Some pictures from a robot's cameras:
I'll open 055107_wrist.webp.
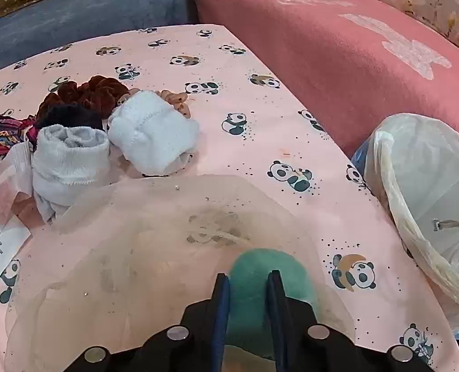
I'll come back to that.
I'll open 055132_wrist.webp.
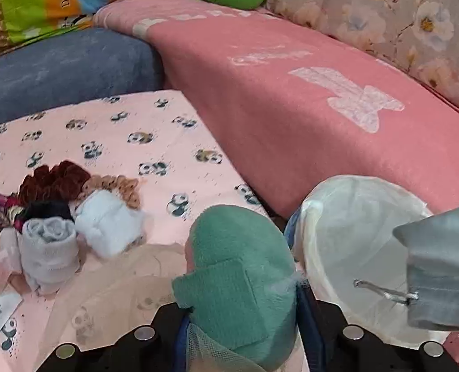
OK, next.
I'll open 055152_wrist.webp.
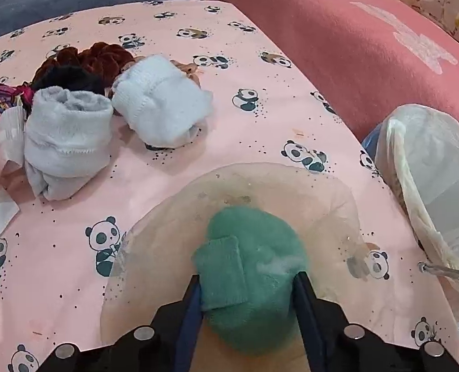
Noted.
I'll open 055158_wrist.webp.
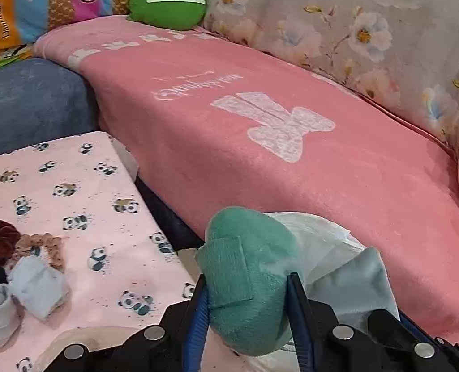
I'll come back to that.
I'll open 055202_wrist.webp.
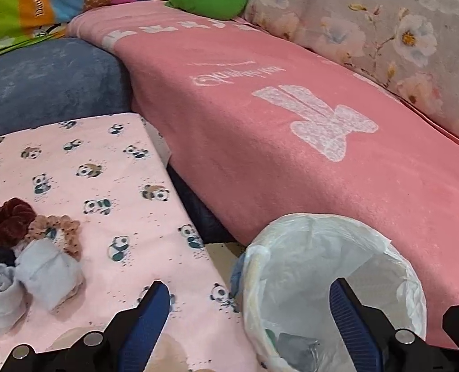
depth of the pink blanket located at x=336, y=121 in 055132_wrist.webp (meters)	0.427
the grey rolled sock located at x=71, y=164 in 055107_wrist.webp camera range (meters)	0.143
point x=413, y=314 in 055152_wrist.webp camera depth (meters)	0.145
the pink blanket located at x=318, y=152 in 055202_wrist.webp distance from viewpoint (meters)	0.422
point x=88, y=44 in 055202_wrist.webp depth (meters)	0.721
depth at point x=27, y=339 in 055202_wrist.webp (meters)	0.176
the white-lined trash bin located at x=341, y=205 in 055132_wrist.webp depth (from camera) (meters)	0.381
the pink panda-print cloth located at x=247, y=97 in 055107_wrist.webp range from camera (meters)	0.279
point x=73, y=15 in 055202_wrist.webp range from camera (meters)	0.757
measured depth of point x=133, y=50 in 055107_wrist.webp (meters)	0.327
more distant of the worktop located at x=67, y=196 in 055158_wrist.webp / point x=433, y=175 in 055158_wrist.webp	point x=433, y=175 in 055158_wrist.webp
